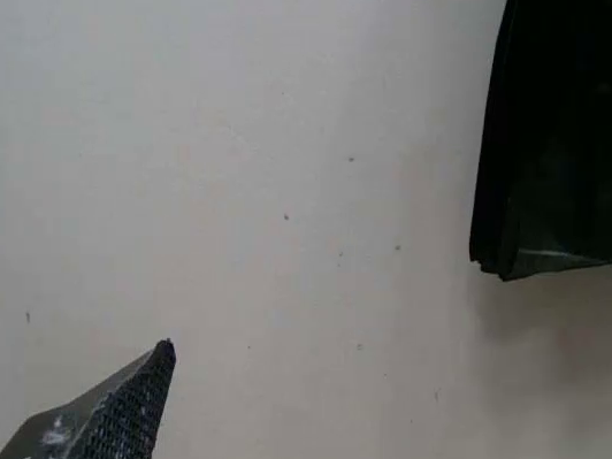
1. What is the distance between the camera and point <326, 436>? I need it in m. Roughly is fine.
0.56 m.
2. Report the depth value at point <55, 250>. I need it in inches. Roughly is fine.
It's 23 in away.
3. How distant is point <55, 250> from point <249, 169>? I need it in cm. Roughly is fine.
They're about 20 cm apart.
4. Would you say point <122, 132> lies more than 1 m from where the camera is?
No
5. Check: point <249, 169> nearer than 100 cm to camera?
Yes
